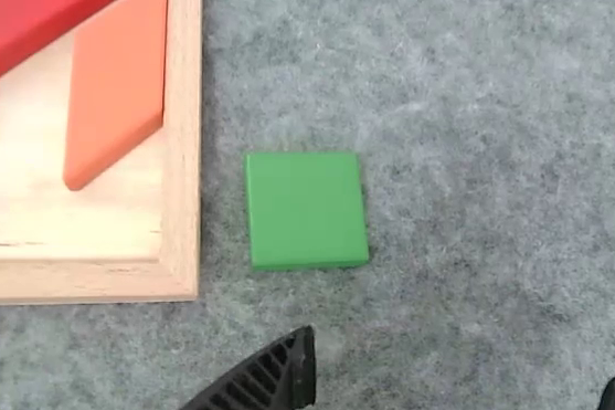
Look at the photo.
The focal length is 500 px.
Side to side, the width of the green square is about 4 cm.
The green square is at a depth of 15 cm.
